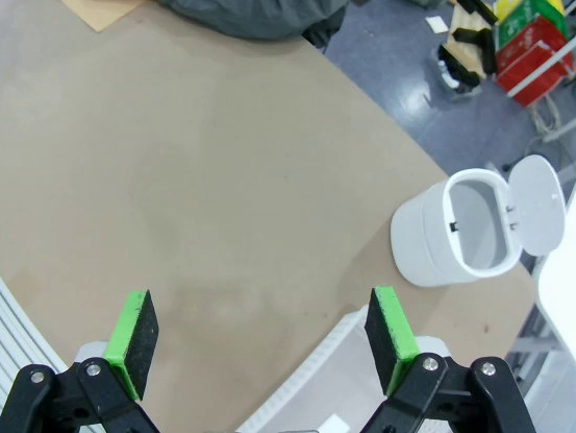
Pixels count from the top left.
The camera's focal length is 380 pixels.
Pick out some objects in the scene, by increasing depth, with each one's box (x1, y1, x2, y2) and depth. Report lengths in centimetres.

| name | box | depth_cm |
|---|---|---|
| white trash bin | [391, 155, 566, 287] | 49.2 |
| red plastic crate | [496, 17, 574, 106] | 151.3 |

